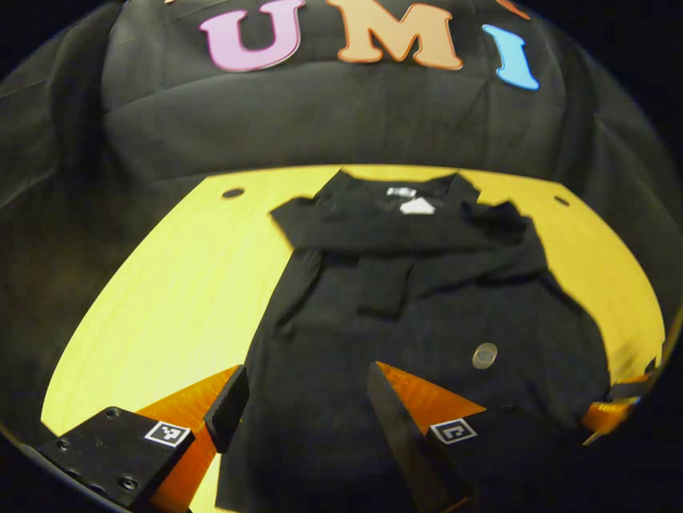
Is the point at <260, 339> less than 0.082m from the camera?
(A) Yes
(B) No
(B) No

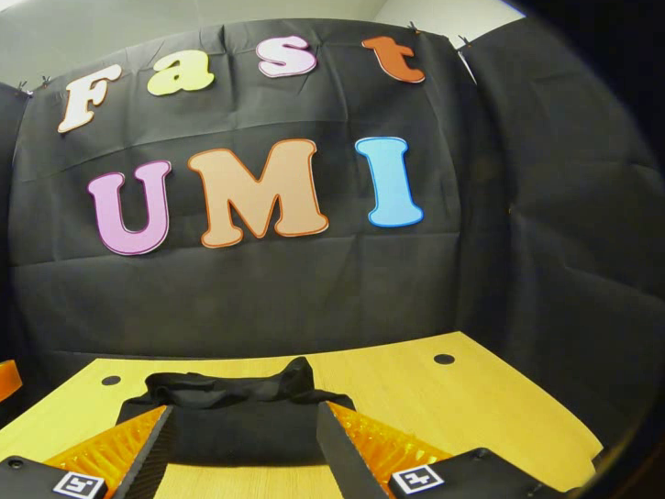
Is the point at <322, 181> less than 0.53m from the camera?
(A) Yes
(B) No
(B) No

